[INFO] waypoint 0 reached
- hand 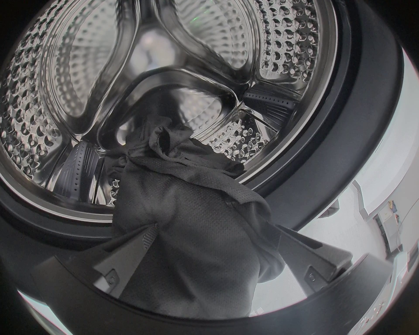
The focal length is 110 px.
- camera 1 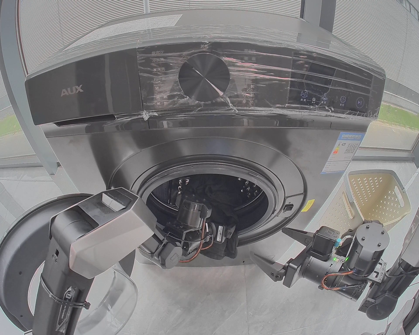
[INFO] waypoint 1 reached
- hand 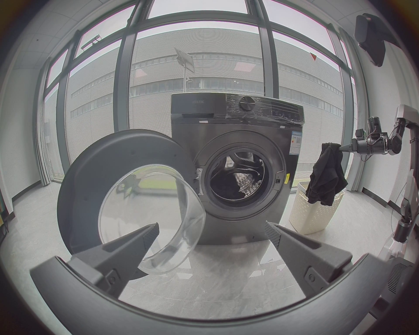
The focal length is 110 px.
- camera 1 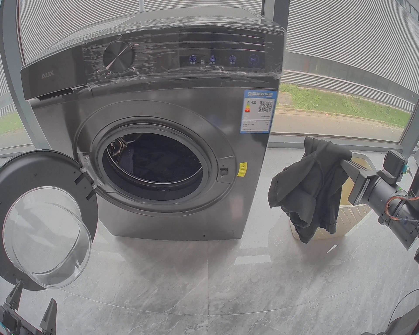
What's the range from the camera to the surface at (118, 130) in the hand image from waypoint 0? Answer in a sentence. I'd say 8.2 in.
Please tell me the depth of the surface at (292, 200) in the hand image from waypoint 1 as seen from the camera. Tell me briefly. Maybe 42.1 in.
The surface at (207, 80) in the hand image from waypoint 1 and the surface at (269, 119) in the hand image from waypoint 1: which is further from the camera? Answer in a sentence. The surface at (207, 80) in the hand image from waypoint 1 is deeper.
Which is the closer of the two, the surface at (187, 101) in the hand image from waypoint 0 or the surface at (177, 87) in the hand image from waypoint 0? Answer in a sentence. The surface at (177, 87) in the hand image from waypoint 0 is nearer the lens.
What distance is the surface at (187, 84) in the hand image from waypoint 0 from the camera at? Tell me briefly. Estimated at 8.3 in.
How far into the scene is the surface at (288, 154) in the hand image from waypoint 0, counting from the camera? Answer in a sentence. The camera is 4.5 in from the surface at (288, 154) in the hand image from waypoint 0.
